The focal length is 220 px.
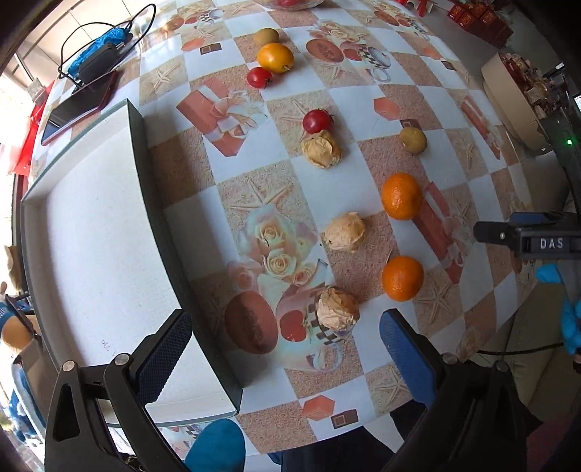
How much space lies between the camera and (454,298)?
16.9 cm

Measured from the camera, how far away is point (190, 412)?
13.6 cm

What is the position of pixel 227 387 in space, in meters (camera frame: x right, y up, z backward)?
(-0.041, -0.100, -0.133)

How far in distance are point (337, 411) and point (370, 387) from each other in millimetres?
38

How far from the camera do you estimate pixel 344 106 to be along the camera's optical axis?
0.559 ft

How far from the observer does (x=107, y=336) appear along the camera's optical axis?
14.8cm

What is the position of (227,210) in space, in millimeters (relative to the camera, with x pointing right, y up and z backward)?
(-44, 28, -163)

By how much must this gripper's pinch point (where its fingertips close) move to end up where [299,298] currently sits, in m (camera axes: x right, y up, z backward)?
(0.011, -0.003, -0.032)

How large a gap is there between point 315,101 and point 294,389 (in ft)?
0.82

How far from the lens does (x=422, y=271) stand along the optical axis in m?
0.14

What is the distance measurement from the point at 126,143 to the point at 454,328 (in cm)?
37.4

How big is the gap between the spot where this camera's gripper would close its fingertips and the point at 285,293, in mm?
32

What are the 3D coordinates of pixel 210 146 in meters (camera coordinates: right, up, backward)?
(-0.062, 0.084, -0.163)

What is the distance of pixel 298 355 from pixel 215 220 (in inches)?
4.84

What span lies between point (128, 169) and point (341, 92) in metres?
0.21

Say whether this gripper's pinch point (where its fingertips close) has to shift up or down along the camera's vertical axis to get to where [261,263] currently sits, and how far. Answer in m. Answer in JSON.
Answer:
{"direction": "up", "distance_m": 0.023}

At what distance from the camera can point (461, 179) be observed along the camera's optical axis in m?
0.17

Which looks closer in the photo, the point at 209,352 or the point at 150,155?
the point at 209,352

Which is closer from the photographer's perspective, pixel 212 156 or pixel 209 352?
pixel 209 352

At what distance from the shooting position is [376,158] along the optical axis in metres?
0.17

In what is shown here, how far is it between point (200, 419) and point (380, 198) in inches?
9.00

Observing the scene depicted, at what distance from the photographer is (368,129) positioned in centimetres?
17.1

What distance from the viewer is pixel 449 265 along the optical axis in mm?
170

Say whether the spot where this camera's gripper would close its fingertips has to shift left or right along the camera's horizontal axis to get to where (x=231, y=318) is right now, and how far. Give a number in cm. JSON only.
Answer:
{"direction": "left", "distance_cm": 4.0}

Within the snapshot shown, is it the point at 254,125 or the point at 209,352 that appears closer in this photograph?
the point at 209,352
